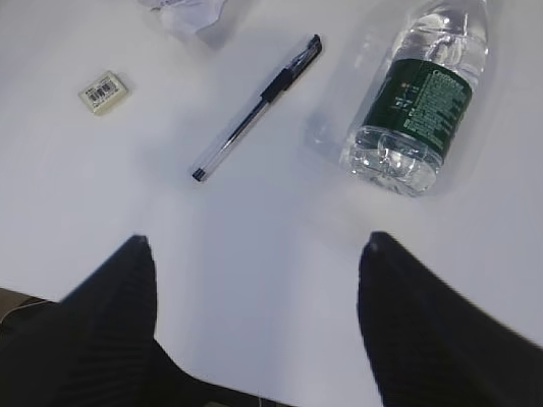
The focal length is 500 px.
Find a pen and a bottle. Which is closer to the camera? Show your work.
Pen: at (282, 81), depth ≈ 39.3 cm
Bottle: at (397, 152), depth ≈ 32.8 cm
Depths: 32.8 < 39.3
Closer to the camera: bottle
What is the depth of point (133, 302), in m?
0.100
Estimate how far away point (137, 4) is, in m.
0.428
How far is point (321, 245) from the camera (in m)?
0.368
